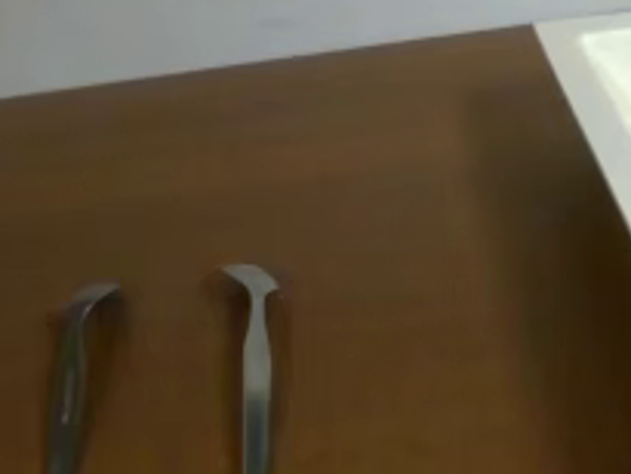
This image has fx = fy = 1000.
**Question:** Is the distance from the camera to pixel (152, 90) greater than the distance to pixel (152, 287)?
1. Yes
2. No
**Answer:** 1

**Question:** Tell me which of pixel (370, 53) and pixel (1, 269) is more distant from the lens.
1. pixel (370, 53)
2. pixel (1, 269)
**Answer:** 1

**Question:** Depth ordering question: pixel (81, 287) in front of pixel (232, 90) relative to the camera?
1. No
2. Yes
**Answer:** 2

**Question:** Work out how far pixel (500, 429) is from the camera's viewpoint.
1. 16 centimeters
2. 73 centimeters
3. 34 centimeters
**Answer:** 3

